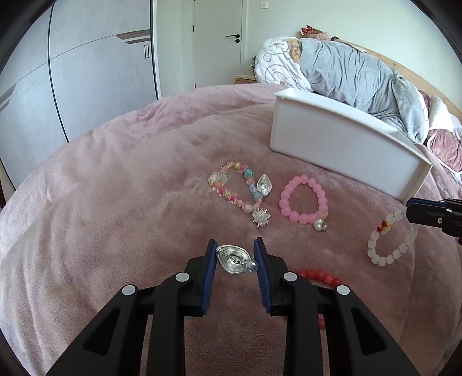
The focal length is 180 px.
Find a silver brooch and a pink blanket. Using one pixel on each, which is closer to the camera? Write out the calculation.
Silver brooch: pixel (233, 259), depth ≈ 10.7 cm
Pink blanket: pixel (115, 202), depth ≈ 17.6 cm
Compare the depths: 10.7 < 17.6
Closer: silver brooch
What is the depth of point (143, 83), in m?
1.170
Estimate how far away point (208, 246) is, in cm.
11.3
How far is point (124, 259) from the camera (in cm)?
13.1
